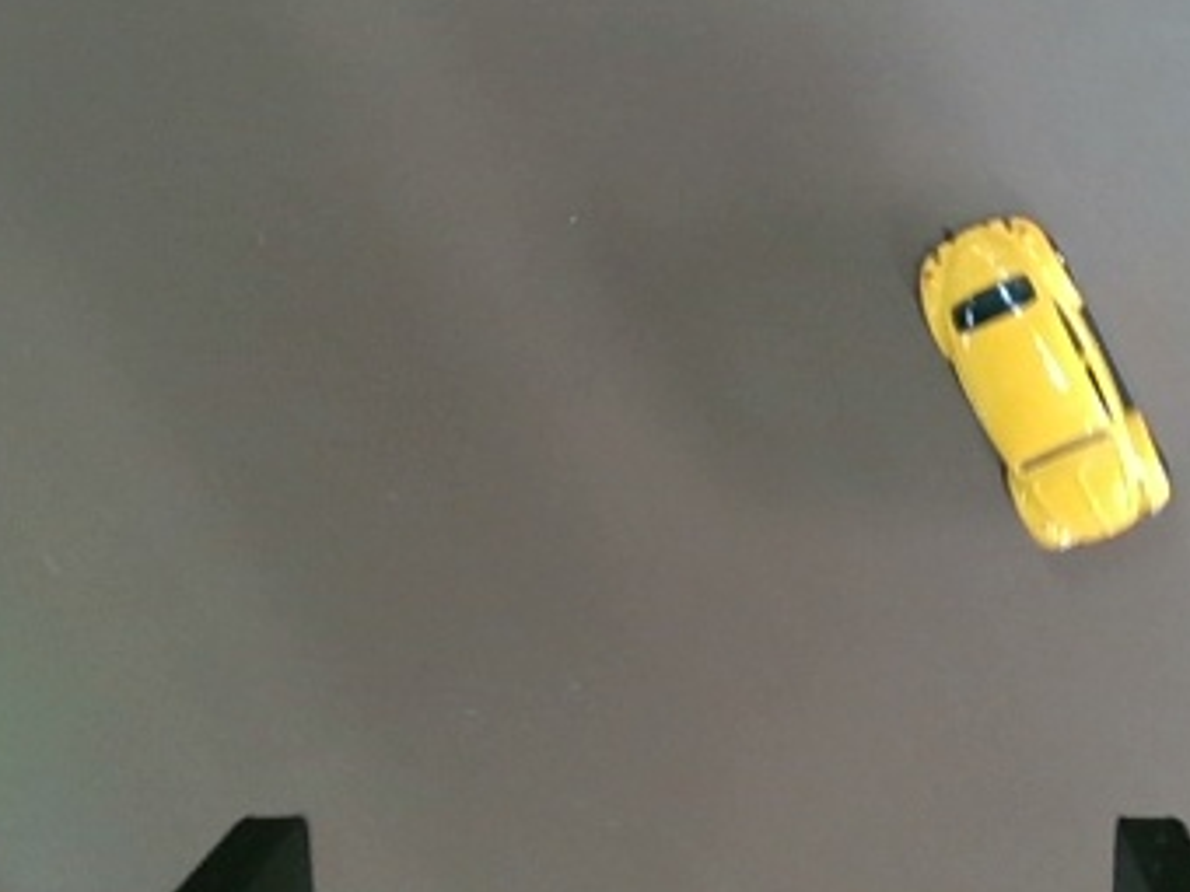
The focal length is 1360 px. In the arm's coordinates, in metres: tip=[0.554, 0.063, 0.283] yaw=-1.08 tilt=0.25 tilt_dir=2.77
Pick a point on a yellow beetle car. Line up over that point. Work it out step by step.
Yellow beetle car: at (1006, 313)
Going straight down, the gripper lands at: (932, 317)
Offset right in the image ≈ 0.022 m
Offset up in the image ≈ 0.004 m
Image right, in the arm's axes = (cos(yaw), sin(yaw)) = (cos(-1.08), sin(-1.08)) = (0.471, -0.882)
Image up, in the arm's axes = (-sin(yaw), cos(yaw)) = (0.882, 0.471)
Move = offset right · image right + offset up · image up = 0.022 · (0.471, -0.882) + 0.004 · (0.882, 0.471) = (0.014, -0.018) m
Target = tip + move = (0.554, 0.063) + (0.014, -0.018) = (0.568, 0.045) m
Distance to move = √(0.014² + (-0.018)²) = 0.023 m
Lined up before the move (within 0.02 m)? 0.023 ≥ 0.02, so no
